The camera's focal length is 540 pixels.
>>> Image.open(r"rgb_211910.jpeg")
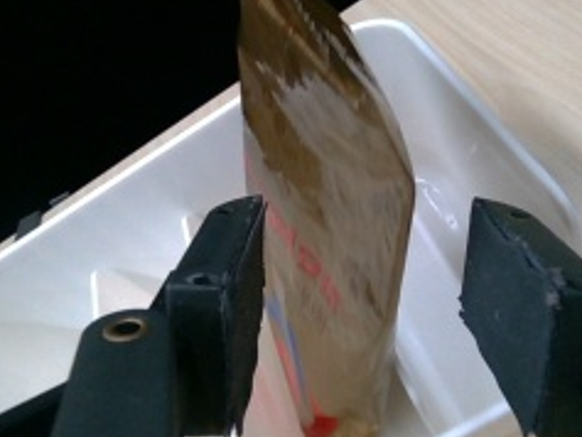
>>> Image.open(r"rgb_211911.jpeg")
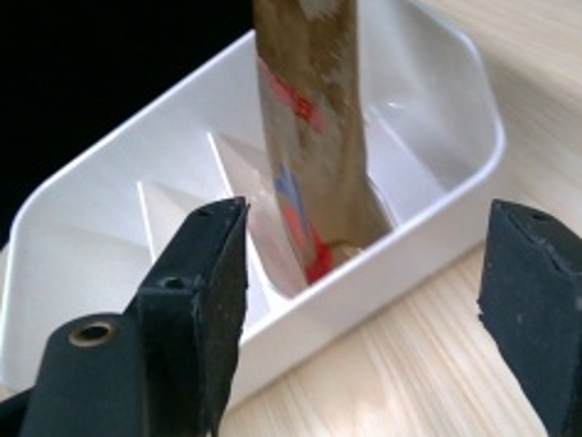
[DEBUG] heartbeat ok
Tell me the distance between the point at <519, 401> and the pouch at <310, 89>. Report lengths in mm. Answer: 143 mm
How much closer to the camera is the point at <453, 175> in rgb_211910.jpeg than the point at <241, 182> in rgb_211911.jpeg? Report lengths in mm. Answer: 61 mm
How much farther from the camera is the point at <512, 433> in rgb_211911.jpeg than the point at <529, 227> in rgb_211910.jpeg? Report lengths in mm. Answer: 110 mm
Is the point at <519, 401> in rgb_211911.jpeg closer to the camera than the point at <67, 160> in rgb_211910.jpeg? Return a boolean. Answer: True
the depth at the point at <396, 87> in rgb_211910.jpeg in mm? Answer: 227 mm
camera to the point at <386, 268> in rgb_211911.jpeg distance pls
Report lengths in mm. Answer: 225 mm
